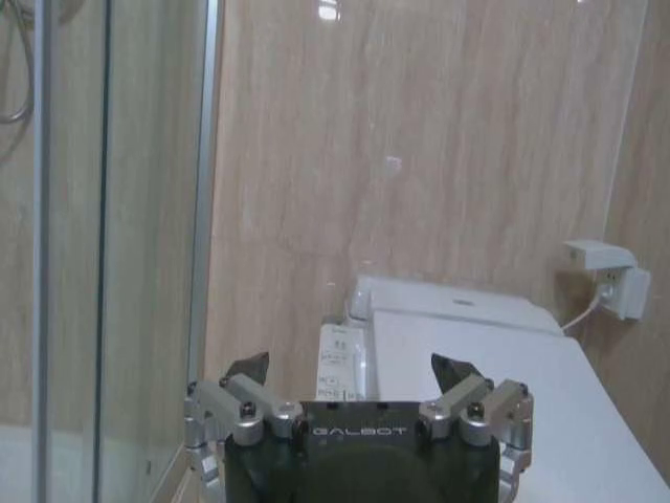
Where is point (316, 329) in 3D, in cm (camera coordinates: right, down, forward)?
(-5.5, 14.9, 90.8)

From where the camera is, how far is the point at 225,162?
2.921 ft

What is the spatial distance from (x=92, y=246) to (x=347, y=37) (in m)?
0.660

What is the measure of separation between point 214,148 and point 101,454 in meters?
0.563

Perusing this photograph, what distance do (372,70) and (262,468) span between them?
0.851 meters

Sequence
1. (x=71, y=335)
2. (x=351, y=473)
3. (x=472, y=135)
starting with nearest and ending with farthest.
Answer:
(x=351, y=473) < (x=71, y=335) < (x=472, y=135)

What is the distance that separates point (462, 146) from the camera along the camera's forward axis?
0.863 m

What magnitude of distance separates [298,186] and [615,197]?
830mm

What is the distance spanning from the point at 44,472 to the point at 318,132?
0.704m

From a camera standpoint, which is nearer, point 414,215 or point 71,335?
point 71,335

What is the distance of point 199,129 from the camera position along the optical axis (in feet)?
2.772

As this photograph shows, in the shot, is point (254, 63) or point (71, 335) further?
point (254, 63)

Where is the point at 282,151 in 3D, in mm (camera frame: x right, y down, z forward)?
(-143, -201, 883)

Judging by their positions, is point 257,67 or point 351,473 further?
point 257,67

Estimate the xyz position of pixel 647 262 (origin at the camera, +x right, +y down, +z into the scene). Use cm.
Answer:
(72.8, 1.4, 78.7)

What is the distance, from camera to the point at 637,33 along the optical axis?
88.6 centimetres

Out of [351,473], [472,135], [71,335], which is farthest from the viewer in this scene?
[472,135]

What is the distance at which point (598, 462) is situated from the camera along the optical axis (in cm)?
45.8

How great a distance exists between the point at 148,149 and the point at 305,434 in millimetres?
635

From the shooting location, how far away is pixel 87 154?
1.587 ft

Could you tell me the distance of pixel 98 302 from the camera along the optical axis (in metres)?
0.533

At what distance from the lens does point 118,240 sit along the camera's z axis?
0.563 m

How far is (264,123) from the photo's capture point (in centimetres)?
87.8
